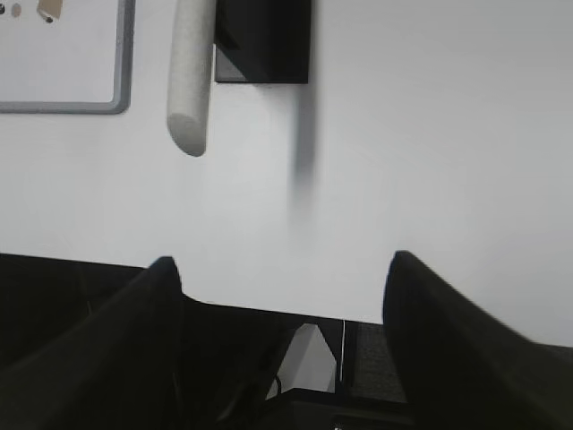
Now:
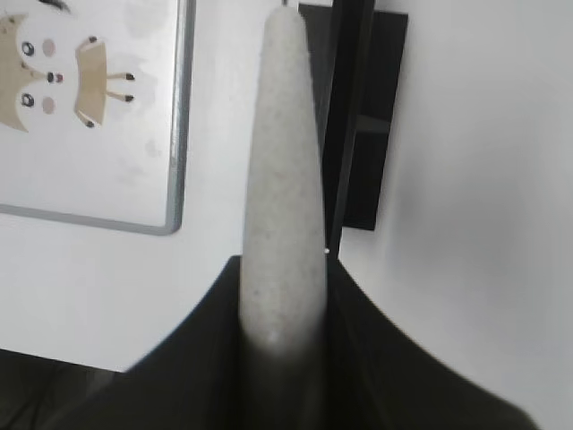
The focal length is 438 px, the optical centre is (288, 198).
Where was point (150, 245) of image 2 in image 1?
[101, 129]
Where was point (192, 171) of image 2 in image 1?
[138, 52]
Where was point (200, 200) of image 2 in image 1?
[146, 78]
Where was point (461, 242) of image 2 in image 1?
[392, 86]
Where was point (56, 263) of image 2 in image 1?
[15, 158]
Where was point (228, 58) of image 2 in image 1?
out of view
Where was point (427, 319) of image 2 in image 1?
[369, 170]
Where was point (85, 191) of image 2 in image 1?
[43, 81]
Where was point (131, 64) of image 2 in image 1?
out of view
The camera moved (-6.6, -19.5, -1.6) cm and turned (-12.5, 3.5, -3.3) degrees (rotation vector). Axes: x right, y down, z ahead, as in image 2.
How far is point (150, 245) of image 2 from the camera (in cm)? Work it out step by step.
Match in image 1: (101, 129)
Lens distortion: small
Corrected for the turn = (101, 129) rotated by (12.5, -3.5, 3.3) degrees = (62, 9)
Parallax in y = 9 - 245 = -236 px
Pixels from centre = 9 - 198 = -189 px
Depth = (focal length · move down - pixels from centre · move ahead) / parallax = (438 · (-19.5) - (-189) · (-1.6)) / (-236) = (-8541 - 302.4) / (-236) = -8843.4 / (-236) = 37.5 cm
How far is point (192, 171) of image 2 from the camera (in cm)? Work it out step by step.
Match in image 1: (138, 52)
Lens distortion: small
Corrected for the turn = (138, 52) rotated by (12.5, -3.5, 3.3) degrees = (102, -81)
Parallax in y = -81 - 171 = -252 px
Pixels from centre = -81 - 198 = -279 px
Depth = (focal length · move down - pixels from centre · move ahead) / parallax = (438 · (-19.5) - (-279) · (-1.6)) / (-252) = (-8541 - 446.4) / (-252) = -8987.4 / (-252) = 35.7 cm
